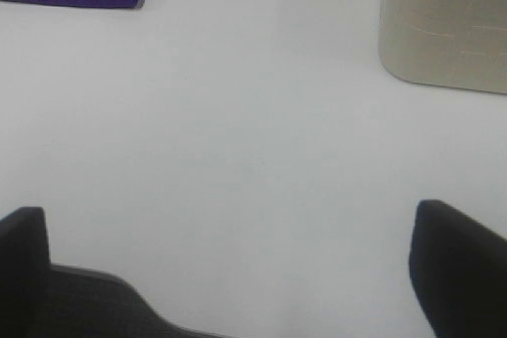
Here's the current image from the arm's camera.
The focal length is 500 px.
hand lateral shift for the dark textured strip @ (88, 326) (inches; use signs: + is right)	-3.4
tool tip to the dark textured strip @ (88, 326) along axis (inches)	6.1
